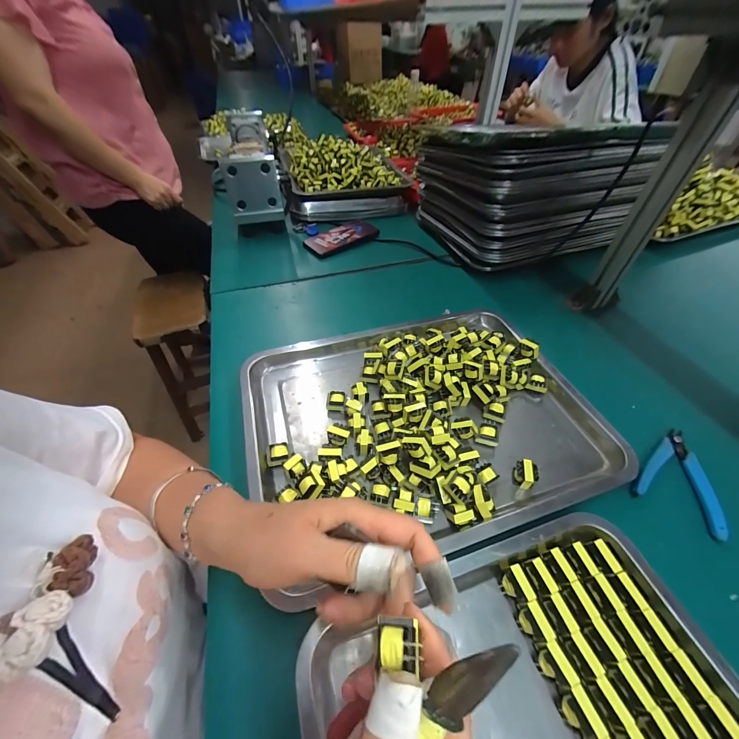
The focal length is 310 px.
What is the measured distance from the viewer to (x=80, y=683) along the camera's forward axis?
15.7 cm

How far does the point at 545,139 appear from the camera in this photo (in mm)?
450

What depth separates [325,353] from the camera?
0.440m

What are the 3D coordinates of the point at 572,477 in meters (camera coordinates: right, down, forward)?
(0.213, 0.114, 0.329)

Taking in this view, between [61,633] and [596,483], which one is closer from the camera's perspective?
[61,633]

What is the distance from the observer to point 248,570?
0.172 meters

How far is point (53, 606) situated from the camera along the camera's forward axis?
146mm

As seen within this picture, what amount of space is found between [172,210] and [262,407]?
2.813 ft

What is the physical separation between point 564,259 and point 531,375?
1.110ft

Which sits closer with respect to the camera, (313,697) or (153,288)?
(313,697)

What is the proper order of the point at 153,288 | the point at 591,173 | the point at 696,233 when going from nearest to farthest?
the point at 591,173, the point at 696,233, the point at 153,288

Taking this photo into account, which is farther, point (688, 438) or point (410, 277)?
point (410, 277)

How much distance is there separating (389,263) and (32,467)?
56.7 cm

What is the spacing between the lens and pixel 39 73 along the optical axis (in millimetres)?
666

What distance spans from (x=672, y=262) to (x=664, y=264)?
0.024m

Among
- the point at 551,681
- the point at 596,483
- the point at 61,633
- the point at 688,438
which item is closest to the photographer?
the point at 61,633

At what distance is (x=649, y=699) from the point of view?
20.9 cm

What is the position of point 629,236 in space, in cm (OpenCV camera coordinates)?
(36.7, -18.8, 44.4)

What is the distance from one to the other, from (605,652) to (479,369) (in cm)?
26.0

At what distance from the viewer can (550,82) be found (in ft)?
4.124

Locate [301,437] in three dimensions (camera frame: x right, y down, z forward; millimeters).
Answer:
(-77, 78, 360)

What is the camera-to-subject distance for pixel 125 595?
0.189 m

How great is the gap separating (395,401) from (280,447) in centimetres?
13.1
